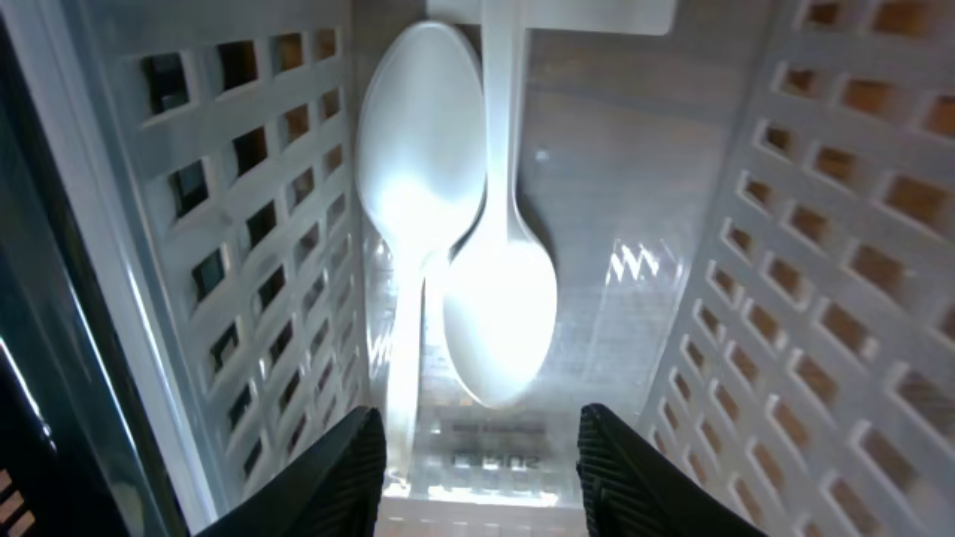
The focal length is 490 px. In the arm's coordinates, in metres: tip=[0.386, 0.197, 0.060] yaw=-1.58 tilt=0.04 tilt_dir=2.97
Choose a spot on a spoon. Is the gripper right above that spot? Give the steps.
Spoon: at (502, 278)
Where the gripper would land: (475, 291)
Error right in the image ≈ 0.009 m
Error up in the image ≈ 0.004 m
Image right, in the arm's axes = (cos(yaw), sin(yaw)) = (cos(-1.58), sin(-1.58)) = (-0.009, -1.000)
Image up, in the arm's axes = (-sin(yaw), cos(yaw)) = (1.000, -0.009)
Move = error right × image right + error up × image up = 0.009 × (-0.009, -1.000) + 0.004 × (1.000, -0.009) = (0.004, -0.009) m
Target = tip + move = (0.386, 0.197) + (0.004, -0.009) = (0.390, 0.188) m
Distance to move = √(0.004² + (-0.009)²) = 0.010 m
Lined up (within 0.02 m)? 0.010 < 0.02, so yes
